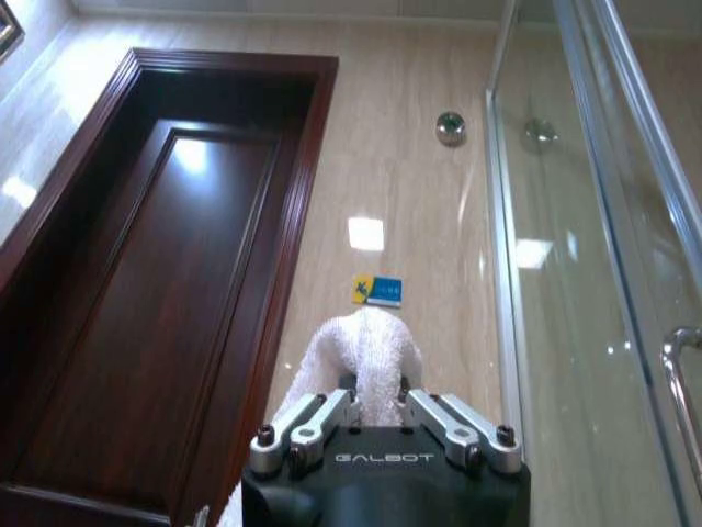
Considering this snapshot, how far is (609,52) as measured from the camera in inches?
22.00

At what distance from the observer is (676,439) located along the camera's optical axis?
1.070 feet

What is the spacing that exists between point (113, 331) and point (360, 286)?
704mm

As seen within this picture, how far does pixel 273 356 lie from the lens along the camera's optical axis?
805mm

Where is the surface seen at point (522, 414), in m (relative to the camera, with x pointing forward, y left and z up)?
(0.693, -0.328, -0.212)

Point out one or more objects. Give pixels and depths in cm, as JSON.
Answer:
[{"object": "towel", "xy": [363, 354], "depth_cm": 20.4}]

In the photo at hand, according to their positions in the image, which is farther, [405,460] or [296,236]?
[296,236]

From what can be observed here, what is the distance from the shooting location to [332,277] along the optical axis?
90.7 centimetres

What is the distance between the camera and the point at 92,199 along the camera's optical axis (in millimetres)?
1147

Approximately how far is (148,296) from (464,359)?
882 millimetres

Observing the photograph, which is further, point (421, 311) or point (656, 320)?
point (421, 311)

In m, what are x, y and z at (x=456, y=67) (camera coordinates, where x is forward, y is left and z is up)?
(1.258, -0.362, 0.536)

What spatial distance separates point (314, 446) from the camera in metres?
0.128

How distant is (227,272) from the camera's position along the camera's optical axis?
3.459 feet

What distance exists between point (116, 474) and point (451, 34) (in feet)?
4.846

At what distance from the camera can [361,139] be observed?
44.29 inches

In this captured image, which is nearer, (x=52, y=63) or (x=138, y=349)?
(x=138, y=349)

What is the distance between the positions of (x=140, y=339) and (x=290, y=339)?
459 mm
